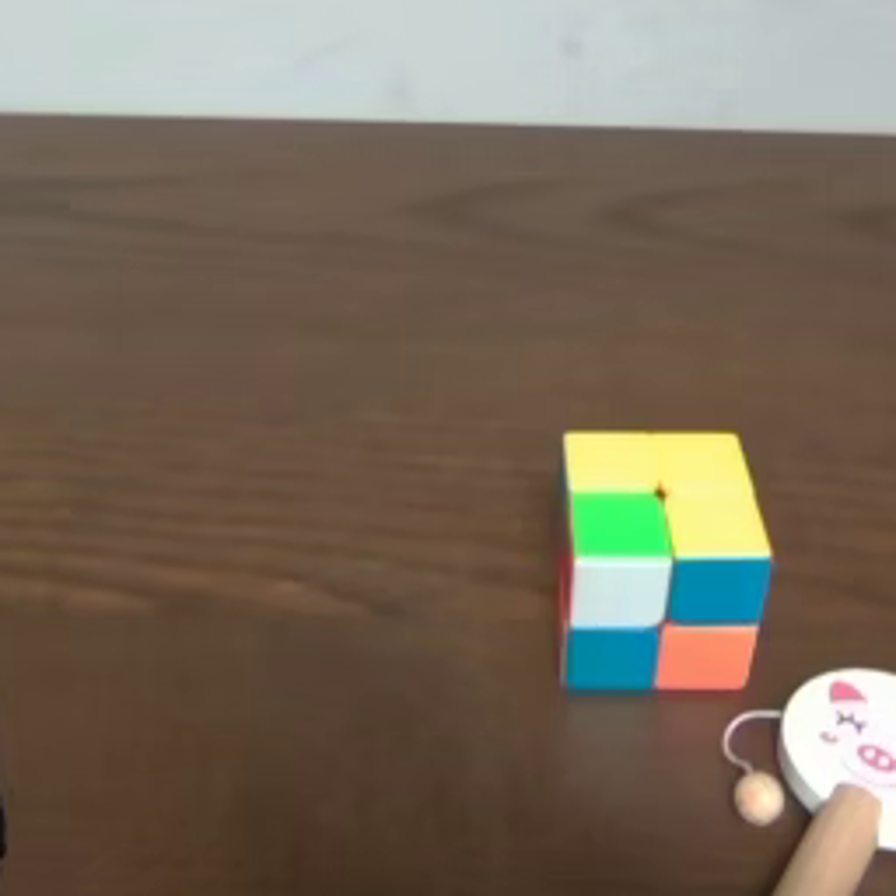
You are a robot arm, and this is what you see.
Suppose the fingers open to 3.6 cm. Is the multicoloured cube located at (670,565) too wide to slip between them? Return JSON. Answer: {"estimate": true}
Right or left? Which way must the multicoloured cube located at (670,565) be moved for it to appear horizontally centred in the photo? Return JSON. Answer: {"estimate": "left"}
